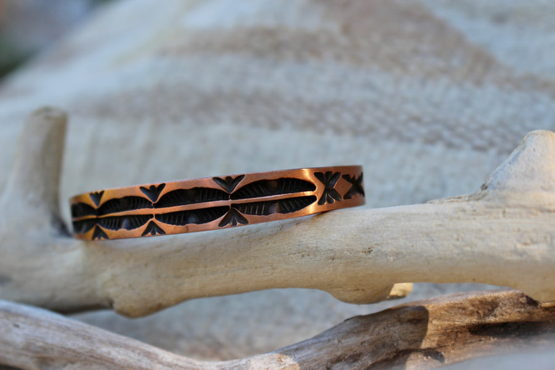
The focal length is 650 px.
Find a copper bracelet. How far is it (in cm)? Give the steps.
Position in the image: (216, 203)
Edges: (73, 217), (361, 185)
Size in the image = sqrt((361 - 73)^2 + (217 - 185)^2) = 290 px
Real size ≈ 6.0 cm
Depth = focal length * real size / size in the image = 650 * 6.0 / 290 = 13.4 cm
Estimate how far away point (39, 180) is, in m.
0.18
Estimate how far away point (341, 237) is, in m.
0.13
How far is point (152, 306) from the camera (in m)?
0.15
